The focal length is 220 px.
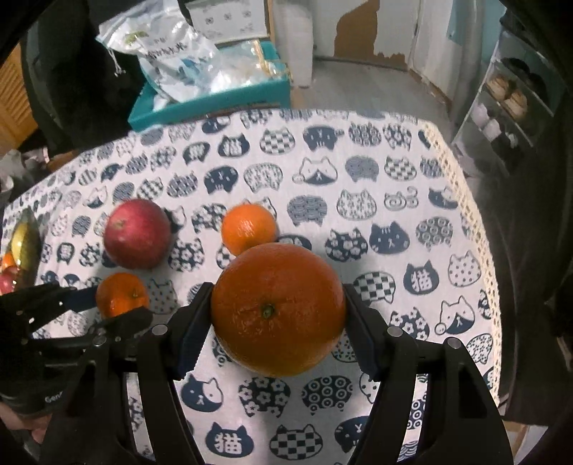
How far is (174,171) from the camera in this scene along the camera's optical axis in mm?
252

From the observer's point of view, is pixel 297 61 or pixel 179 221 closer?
pixel 179 221

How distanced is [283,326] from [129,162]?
319mm

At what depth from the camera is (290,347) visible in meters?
0.078

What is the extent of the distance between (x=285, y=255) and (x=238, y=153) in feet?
0.620

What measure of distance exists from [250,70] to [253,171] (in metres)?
0.301

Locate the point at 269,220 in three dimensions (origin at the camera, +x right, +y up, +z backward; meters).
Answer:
(-0.007, 0.009, -0.183)

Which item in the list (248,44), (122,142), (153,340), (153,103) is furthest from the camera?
(153,103)

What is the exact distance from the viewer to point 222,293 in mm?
94

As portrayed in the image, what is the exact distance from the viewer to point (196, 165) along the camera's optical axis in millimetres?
251

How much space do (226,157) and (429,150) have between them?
0.843 feet

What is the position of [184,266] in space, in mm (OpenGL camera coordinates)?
(-93, -35, -208)

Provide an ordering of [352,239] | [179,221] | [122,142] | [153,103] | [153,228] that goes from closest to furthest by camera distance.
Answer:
[153,228] < [352,239] < [179,221] < [122,142] < [153,103]

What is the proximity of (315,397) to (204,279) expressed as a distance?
147 mm

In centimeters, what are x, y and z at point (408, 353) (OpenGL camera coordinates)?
(4.5, -4.2, -5.8)

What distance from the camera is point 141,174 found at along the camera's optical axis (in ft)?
0.836

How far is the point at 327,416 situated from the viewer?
0.128 meters

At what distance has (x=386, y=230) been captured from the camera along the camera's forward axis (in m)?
0.200

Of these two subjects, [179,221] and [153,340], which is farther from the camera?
[179,221]

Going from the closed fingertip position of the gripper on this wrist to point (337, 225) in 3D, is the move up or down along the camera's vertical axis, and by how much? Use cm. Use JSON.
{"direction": "up", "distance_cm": 4.2}

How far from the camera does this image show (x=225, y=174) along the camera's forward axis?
0.802 ft

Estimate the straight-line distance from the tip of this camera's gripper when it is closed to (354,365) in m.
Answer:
0.101

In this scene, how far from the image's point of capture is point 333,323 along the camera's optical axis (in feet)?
0.279

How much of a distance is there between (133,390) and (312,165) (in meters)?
0.307

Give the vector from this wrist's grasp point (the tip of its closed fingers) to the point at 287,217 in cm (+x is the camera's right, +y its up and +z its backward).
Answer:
(0.9, 5.0, -9.2)

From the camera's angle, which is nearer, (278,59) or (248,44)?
(248,44)

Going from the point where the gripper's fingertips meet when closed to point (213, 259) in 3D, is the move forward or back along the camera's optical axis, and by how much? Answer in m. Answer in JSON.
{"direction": "forward", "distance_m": 0.079}
